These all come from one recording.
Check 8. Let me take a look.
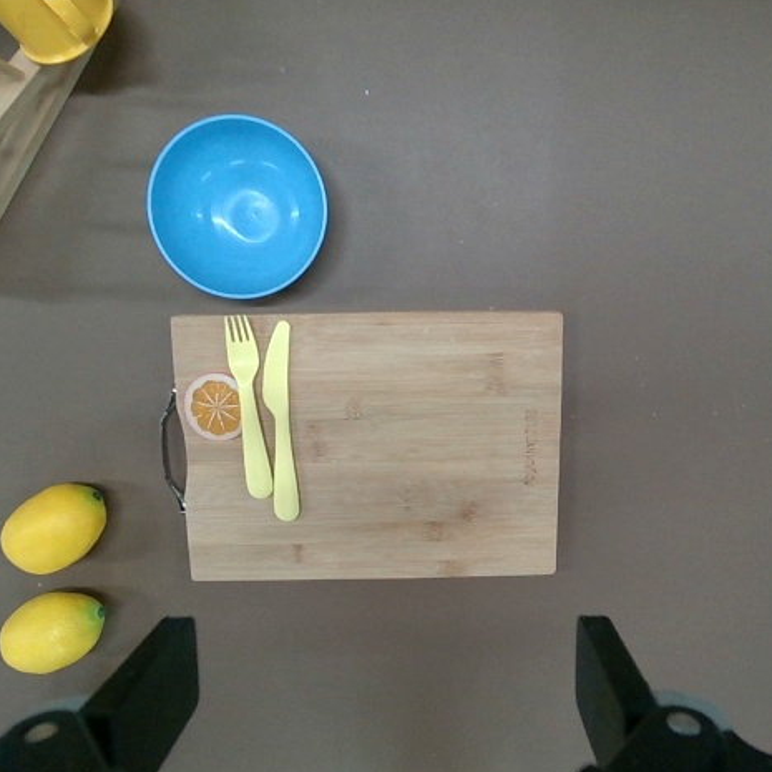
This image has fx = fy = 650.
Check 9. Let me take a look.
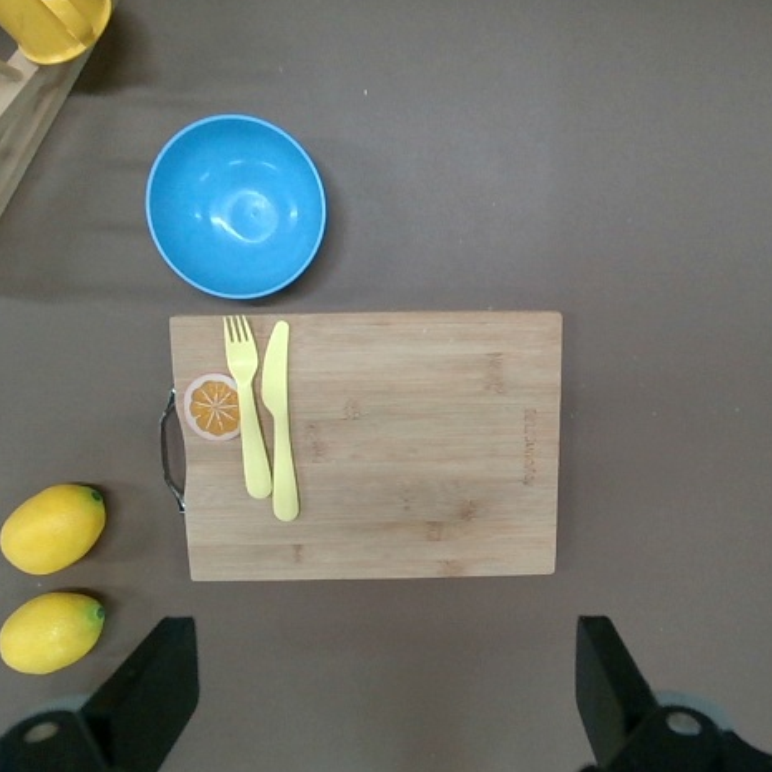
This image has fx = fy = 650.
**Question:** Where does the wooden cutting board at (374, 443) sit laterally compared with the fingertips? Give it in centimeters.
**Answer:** left 3.7 centimetres

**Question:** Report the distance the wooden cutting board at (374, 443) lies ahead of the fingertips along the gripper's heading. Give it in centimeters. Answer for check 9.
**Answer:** 39.2 centimetres

